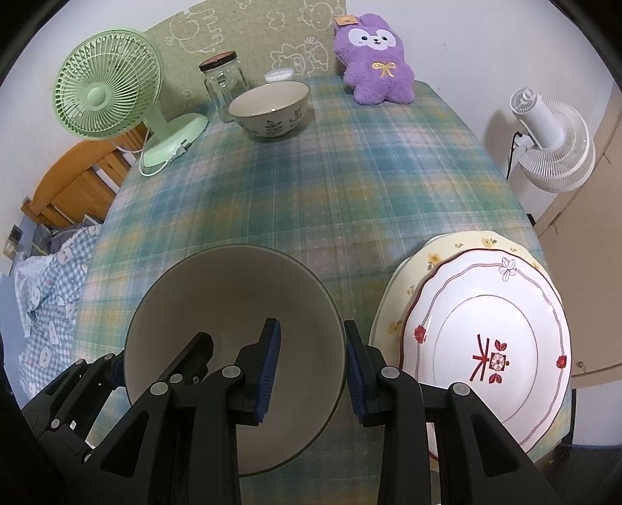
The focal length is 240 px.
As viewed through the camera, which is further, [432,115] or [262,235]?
[432,115]

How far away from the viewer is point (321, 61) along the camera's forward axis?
389 millimetres

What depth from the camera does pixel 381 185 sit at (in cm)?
26.7

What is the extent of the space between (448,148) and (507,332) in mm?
274

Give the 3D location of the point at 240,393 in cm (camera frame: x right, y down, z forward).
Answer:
(-2.4, 4.3, 7.1)

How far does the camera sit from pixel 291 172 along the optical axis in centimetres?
29.8

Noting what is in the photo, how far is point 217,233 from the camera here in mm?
272

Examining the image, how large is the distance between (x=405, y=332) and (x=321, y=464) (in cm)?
13.6

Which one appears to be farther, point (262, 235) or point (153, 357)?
point (262, 235)

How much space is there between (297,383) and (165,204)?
336 mm

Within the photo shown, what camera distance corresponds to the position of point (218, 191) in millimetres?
305

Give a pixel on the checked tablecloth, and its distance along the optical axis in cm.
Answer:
(349,174), 28.1 cm

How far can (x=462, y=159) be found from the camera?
0.273 metres

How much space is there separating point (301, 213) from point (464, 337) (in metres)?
0.208

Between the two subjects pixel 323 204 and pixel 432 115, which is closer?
pixel 323 204

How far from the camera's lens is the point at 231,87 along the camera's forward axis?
0.319 meters

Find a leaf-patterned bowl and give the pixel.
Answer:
[269,110]

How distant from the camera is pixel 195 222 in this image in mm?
287

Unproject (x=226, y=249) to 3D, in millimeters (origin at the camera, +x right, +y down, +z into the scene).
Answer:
(-49, -10, 134)
